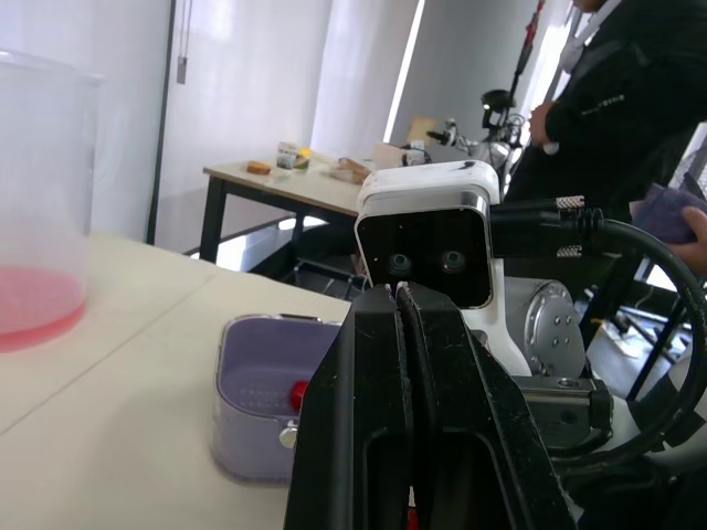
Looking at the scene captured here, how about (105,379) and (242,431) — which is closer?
(242,431)

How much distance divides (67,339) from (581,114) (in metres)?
1.048

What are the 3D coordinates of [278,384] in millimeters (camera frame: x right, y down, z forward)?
(-71, 109, 401)

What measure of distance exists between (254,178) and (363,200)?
1257mm

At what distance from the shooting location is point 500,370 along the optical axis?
65mm

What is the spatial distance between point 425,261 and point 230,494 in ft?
0.854

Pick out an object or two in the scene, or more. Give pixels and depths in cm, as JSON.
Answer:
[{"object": "purple colander", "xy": [255, 388], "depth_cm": 39.1}]

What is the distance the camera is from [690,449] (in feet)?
0.837

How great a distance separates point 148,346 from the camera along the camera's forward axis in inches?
18.23

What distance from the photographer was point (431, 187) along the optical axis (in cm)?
13.7

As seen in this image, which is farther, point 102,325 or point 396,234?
point 102,325

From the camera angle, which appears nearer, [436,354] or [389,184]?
[436,354]

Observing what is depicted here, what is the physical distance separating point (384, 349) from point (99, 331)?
49.3 centimetres

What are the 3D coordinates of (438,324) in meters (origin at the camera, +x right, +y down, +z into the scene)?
(0.013, 0.009, 0.071)

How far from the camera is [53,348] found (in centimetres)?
42.7

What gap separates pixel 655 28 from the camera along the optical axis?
2.957ft

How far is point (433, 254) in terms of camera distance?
14.3 centimetres

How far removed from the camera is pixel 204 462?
0.333 meters
